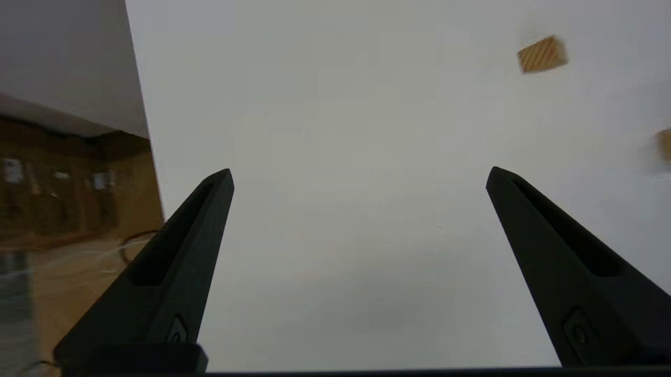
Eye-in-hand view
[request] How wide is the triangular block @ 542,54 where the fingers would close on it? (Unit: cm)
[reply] 3.0 cm
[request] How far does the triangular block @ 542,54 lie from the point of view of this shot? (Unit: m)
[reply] 0.345 m
